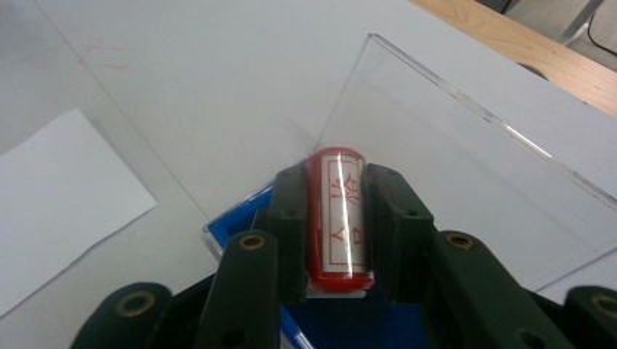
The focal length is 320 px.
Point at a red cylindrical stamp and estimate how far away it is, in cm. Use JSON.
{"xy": [339, 265], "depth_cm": 8.4}
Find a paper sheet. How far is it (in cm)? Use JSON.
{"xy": [73, 195], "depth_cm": 20.2}
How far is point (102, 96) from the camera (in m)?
0.252
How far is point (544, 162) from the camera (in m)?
0.235
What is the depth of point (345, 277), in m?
0.083
